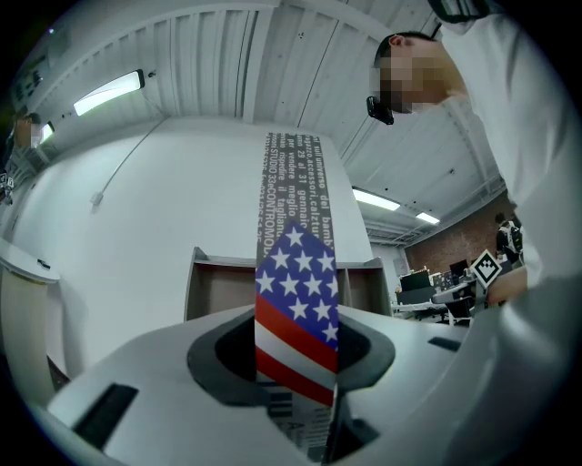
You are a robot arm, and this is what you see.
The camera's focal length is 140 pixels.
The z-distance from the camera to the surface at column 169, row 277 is 19.7 in.
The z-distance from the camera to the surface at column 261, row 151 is 40.1 in.
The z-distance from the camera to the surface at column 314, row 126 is 55.0 in.
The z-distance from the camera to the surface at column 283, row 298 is 3.2 in.
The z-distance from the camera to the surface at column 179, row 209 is 25.4 in.
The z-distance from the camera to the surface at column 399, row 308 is 80.3 in.
